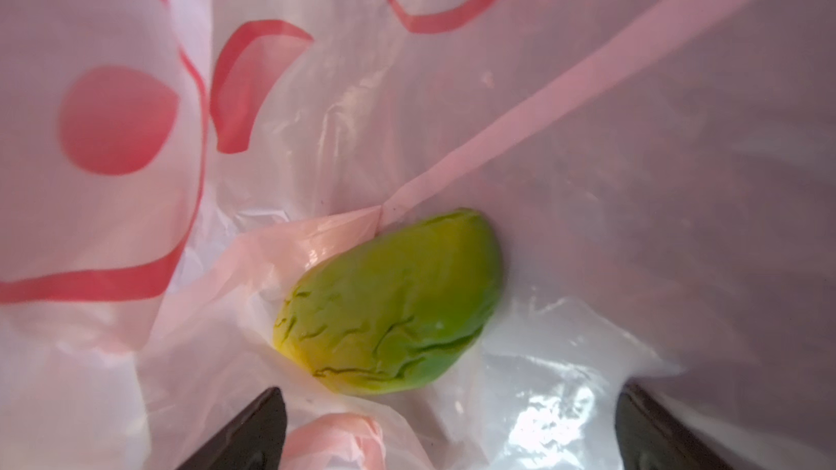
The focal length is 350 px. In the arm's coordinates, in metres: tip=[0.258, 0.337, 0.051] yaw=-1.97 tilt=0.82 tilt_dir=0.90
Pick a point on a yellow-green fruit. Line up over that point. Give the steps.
Yellow-green fruit: pixel (383, 314)
Going straight down, the gripper lands at: (514, 347)
Error right in the image ~ -0.025 m
Error up in the image ~ 0.016 m
Image right, in the arm's axes = (cos(yaw), sin(yaw)) = (cos(-1.97), sin(-1.97)) = (-0.389, -0.921)
Image up, in the arm's axes = (-sin(yaw), cos(yaw)) = (0.921, -0.389)
Move = error right * image right + error up * image up = -0.025 * (-0.389, -0.921) + 0.016 * (0.921, -0.389) = (0.024, 0.017) m
Goal = tip + move = (0.258, 0.337) + (0.024, 0.017) = (0.282, 0.354) m
Length of the move = sqrt(0.024**2 + 0.017**2) = 0.029 m
Already lined up (within 0.02 m)? 0.029 >= 0.02, so no
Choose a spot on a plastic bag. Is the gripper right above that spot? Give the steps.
Plastic bag: pixel (663, 84)
Going straight down, the gripper lands at: (514, 347)
Error right in the image ~ 0.032 m
Error up in the image ~ 0.078 m
Image right, in the arm's axes = (cos(yaw), sin(yaw)) = (cos(-1.97), sin(-1.97)) = (-0.389, -0.921)
Image up, in the arm's axes = (-sin(yaw), cos(yaw)) = (0.921, -0.389)
Move = error right * image right + error up * image up = 0.032 * (-0.389, -0.921) + 0.078 * (0.921, -0.389) = (0.059, -0.060) m
Goal = tip + move = (0.258, 0.337) + (0.059, -0.060) = (0.317, 0.277) m
Length of the move = sqrt(0.059**2 + (-0.060)**2) = 0.084 m
Lined up (within 0.02 m)? 0.084 >= 0.02, so no
